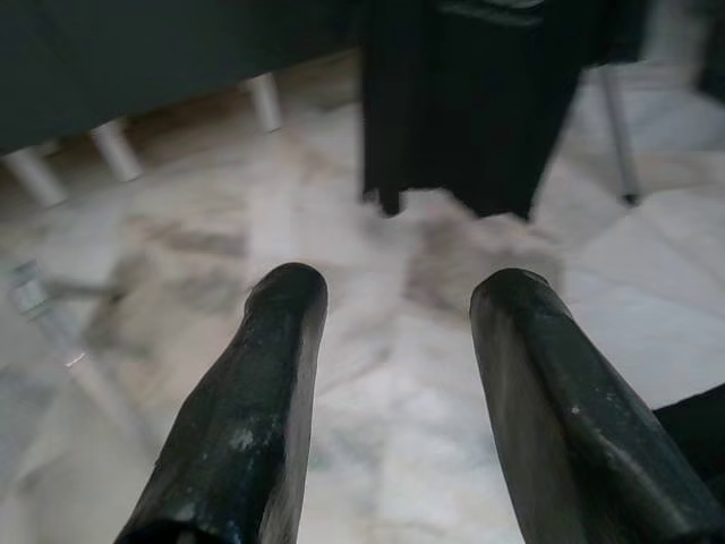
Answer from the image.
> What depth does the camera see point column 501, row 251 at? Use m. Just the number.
0.91
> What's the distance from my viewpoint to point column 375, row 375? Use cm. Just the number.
77
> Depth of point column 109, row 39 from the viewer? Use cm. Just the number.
84
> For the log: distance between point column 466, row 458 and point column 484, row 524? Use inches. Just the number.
4
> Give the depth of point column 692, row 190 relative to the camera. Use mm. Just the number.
983
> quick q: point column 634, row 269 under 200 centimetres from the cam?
yes
